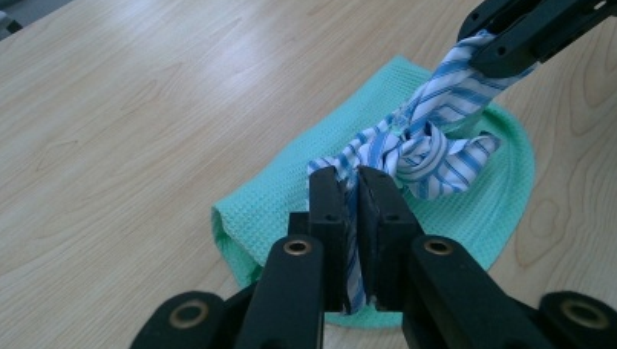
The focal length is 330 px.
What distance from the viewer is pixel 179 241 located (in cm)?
19.0

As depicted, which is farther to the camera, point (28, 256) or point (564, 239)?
point (28, 256)

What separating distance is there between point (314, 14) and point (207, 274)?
0.236 metres

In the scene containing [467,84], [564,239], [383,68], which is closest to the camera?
[467,84]

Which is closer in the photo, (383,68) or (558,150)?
(558,150)

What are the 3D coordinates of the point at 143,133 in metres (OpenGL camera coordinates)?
(-0.118, 0.029, -0.239)

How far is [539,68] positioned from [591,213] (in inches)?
4.50

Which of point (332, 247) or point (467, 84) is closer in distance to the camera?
point (332, 247)

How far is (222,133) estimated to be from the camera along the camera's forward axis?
23.1 centimetres

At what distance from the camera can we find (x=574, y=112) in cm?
20.8

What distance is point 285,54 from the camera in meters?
0.270

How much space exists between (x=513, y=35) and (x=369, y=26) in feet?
0.575

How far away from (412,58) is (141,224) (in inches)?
8.69

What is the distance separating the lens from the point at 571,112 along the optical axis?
0.685 ft

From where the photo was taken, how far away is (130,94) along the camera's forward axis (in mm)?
264

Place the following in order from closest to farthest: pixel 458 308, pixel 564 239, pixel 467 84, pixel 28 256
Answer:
pixel 458 308, pixel 467 84, pixel 564 239, pixel 28 256

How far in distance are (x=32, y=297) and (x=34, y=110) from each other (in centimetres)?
15.9

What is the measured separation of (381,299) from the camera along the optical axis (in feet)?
0.248

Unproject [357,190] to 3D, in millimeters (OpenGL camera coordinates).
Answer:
(14, -5, -96)

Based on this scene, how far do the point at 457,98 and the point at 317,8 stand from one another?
0.694 ft

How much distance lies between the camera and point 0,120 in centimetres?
26.2

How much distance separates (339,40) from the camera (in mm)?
272

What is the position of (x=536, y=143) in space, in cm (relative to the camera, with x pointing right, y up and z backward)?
(13.9, 1.9, -19.9)
